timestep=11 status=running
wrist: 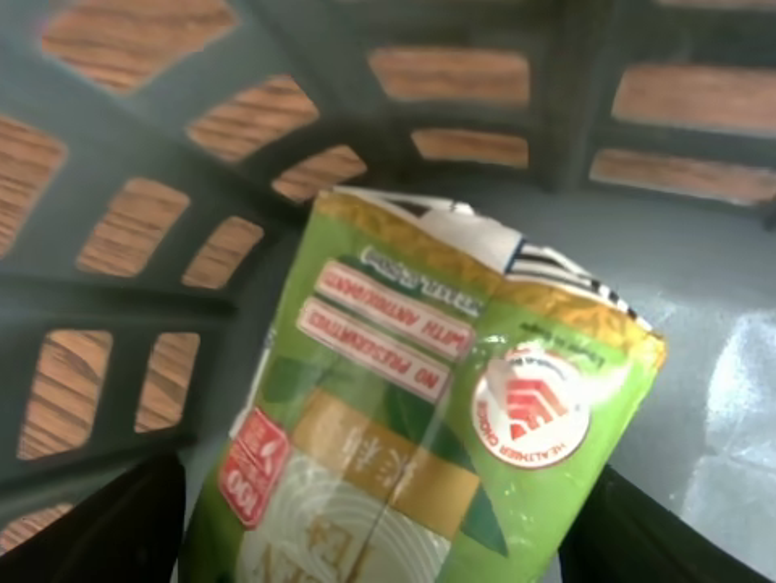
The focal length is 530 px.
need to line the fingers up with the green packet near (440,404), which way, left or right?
Right
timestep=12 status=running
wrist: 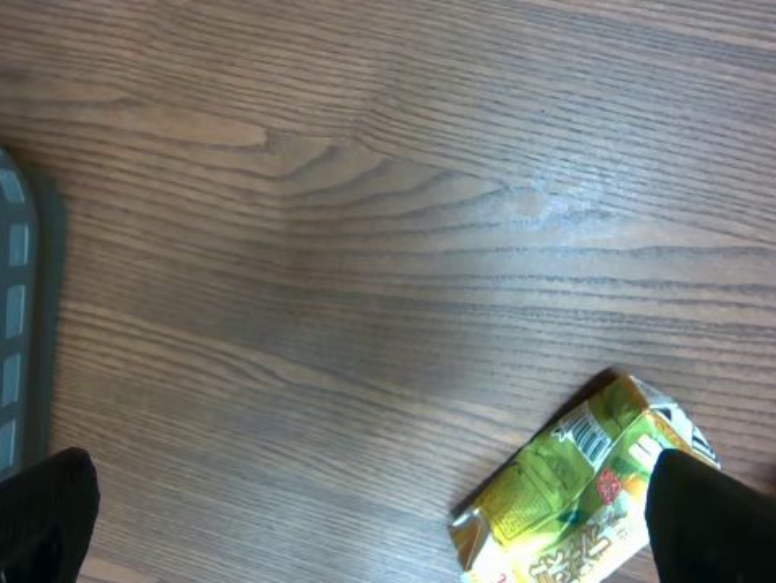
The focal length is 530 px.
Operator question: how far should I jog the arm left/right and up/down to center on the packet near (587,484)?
Right by 11.0 cm and down by 12.2 cm
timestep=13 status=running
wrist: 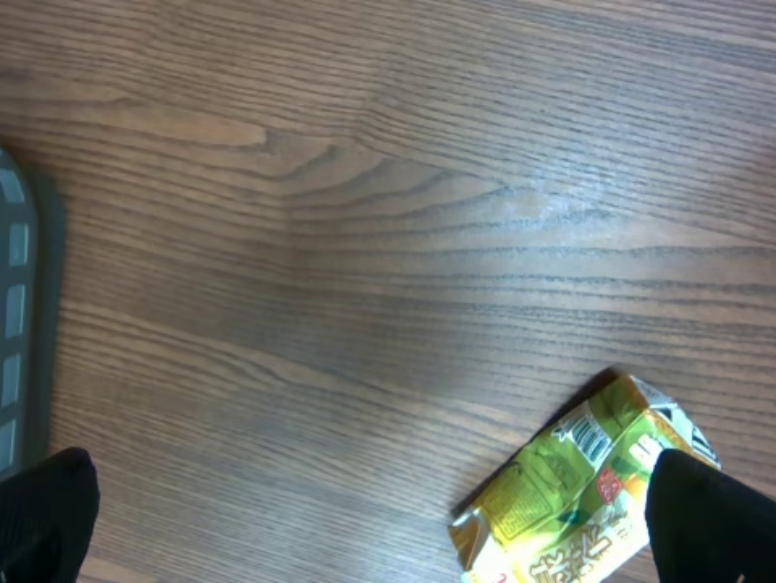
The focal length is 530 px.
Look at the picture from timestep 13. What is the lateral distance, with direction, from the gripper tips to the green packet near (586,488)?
Right by 10.9 cm
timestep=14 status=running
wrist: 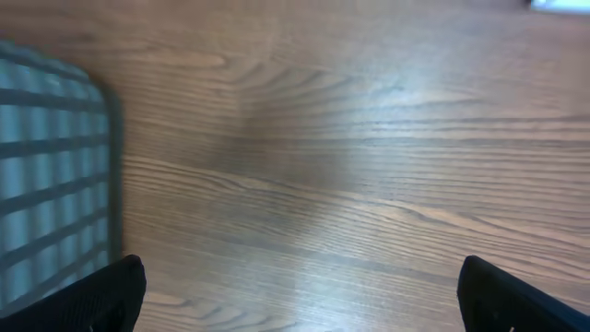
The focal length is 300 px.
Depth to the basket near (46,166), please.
22.2 cm
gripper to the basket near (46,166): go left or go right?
Left
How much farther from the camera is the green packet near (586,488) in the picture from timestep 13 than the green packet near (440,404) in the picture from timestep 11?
18.8 cm
